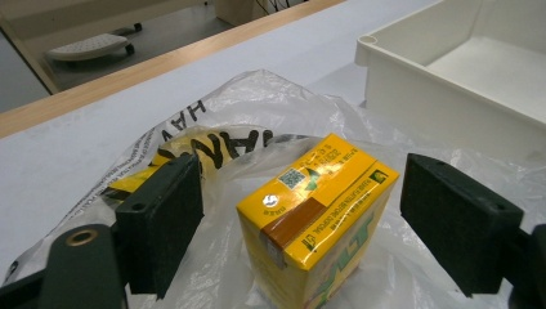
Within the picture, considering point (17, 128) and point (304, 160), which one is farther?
point (17, 128)

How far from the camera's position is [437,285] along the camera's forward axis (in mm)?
183

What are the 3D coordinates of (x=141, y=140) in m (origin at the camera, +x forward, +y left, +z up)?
(0.218, 0.103, 0.011)

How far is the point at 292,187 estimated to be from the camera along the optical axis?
0.120 meters

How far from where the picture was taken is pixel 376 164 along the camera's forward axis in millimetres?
129

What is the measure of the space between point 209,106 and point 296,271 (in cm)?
14.5

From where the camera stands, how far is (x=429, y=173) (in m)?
0.083

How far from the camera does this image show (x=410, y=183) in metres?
0.093

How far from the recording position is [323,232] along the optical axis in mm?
106

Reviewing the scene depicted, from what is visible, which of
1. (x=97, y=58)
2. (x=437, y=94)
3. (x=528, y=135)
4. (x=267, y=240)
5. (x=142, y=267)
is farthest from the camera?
(x=97, y=58)

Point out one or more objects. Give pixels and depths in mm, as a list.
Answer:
- yellow carton (316, 215): 111 mm
- plastic bag (256, 108): 211 mm

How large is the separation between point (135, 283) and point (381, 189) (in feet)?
0.318

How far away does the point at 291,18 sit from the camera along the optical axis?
1.775 feet

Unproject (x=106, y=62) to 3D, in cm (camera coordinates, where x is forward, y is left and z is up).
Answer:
(162.8, 98.1, 54.2)

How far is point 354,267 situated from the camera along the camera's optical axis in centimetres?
18.0

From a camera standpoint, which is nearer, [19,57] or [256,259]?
[256,259]

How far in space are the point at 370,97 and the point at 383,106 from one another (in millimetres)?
18

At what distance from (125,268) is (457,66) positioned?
446 millimetres
